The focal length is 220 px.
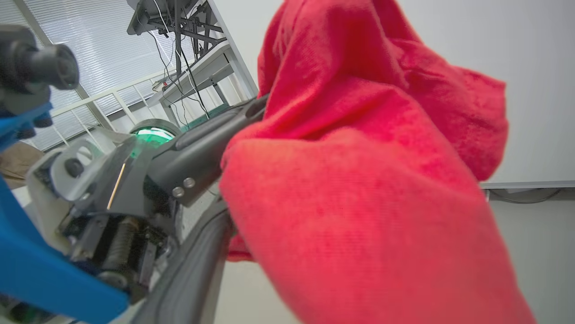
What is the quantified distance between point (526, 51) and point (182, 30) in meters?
1.563

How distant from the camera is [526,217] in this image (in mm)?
537

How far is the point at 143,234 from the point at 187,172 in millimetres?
36

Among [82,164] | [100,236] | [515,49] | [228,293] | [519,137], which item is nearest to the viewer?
[100,236]

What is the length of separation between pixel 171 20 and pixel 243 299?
1555 mm

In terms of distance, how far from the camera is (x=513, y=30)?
39.8 centimetres

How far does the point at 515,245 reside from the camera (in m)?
0.496

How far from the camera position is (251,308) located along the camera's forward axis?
68.0cm

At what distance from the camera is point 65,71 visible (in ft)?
0.257

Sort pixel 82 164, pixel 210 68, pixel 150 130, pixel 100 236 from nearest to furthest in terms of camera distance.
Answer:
pixel 100 236 < pixel 82 164 < pixel 150 130 < pixel 210 68

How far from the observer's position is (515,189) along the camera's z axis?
57.3 centimetres

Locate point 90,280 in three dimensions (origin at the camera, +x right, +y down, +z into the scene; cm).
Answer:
(-7.0, 4.3, 7.5)

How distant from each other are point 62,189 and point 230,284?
0.853m

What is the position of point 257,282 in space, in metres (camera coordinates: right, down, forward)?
(-0.103, 0.427, 0.761)

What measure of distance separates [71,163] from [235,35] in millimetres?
786

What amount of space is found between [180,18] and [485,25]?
4.910 ft

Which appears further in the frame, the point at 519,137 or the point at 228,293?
the point at 228,293

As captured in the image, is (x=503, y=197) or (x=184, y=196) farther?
(x=503, y=197)

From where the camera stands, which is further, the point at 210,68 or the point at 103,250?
the point at 210,68

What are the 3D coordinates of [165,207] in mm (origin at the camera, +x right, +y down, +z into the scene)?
(-54, 21, 97)

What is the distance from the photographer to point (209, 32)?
131.2 centimetres

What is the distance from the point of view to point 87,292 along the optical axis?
0.243 ft

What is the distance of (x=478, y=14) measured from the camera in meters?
0.414
